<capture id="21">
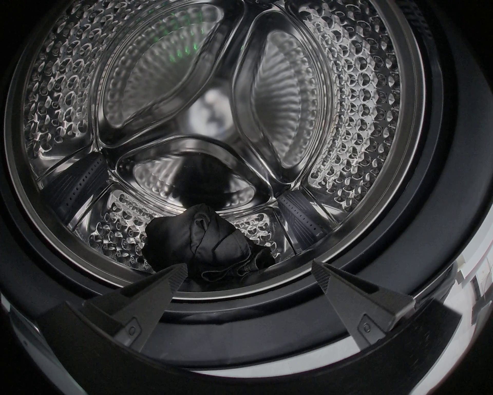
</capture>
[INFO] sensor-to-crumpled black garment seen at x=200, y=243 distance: 0.210 meters
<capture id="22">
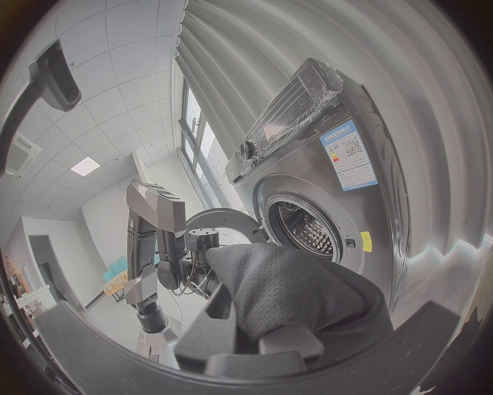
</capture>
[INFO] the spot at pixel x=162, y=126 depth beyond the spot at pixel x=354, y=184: 2.344 meters
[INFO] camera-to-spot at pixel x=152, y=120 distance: 2.190 meters
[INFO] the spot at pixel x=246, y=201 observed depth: 0.632 meters
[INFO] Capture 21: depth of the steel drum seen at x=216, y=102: 0.185 meters
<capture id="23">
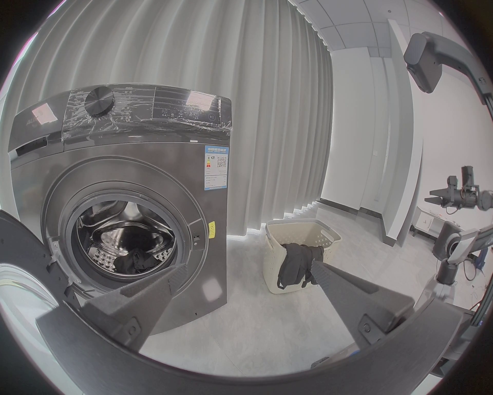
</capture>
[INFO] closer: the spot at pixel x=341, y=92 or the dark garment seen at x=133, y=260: the dark garment seen at x=133, y=260
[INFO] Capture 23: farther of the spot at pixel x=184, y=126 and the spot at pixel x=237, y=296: the spot at pixel x=237, y=296
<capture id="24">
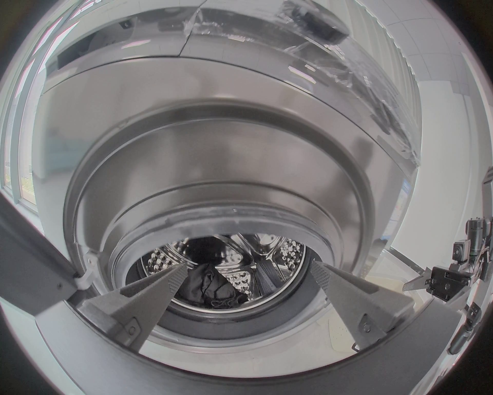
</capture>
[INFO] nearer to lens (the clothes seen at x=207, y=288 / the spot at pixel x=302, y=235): the spot at pixel x=302, y=235
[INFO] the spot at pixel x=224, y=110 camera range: 0.071 meters
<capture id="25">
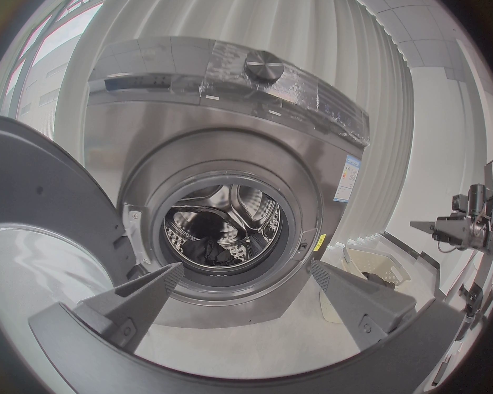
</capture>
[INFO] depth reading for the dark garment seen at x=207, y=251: 0.482 meters
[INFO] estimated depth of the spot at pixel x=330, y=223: 0.313 meters
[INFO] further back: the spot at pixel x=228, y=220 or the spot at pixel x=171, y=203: the spot at pixel x=228, y=220
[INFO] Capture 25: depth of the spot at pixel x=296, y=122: 0.200 meters
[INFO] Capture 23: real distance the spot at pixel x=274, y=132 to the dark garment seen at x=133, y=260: 1.248 meters
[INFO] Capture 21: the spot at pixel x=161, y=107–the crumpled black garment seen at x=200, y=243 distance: 0.238 meters
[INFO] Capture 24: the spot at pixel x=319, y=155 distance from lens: 0.095 meters
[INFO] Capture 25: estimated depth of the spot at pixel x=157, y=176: 0.193 meters
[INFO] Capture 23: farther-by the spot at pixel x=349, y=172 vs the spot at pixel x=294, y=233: 1.053 meters
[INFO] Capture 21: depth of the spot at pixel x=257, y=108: 0.209 meters
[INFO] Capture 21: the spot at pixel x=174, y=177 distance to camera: 0.278 meters
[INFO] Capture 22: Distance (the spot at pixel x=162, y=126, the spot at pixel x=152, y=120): 0.351 meters
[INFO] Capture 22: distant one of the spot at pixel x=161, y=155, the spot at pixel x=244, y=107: the spot at pixel x=161, y=155
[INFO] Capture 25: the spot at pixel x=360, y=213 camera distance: 1.069 meters
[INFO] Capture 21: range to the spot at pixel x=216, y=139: 0.228 meters
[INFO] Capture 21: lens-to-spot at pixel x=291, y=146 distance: 0.293 meters
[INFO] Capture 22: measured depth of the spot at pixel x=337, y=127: 0.175 meters
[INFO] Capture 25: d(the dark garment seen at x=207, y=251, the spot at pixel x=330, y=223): 0.420 meters
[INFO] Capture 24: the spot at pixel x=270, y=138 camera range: 0.085 meters
